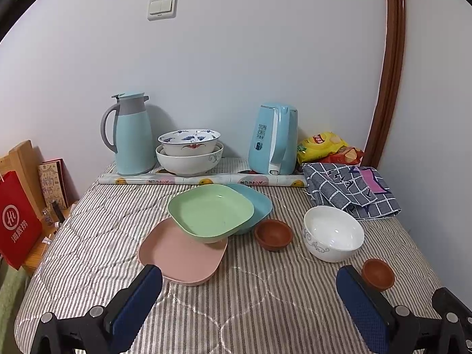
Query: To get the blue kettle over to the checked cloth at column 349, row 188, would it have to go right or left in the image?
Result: Right.
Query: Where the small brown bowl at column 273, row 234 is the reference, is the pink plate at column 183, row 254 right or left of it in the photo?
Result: Left.
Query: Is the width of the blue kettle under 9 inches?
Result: Yes.
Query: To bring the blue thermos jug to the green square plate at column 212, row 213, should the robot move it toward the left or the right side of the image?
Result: Right.
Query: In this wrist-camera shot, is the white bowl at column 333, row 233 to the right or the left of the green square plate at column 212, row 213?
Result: Right.
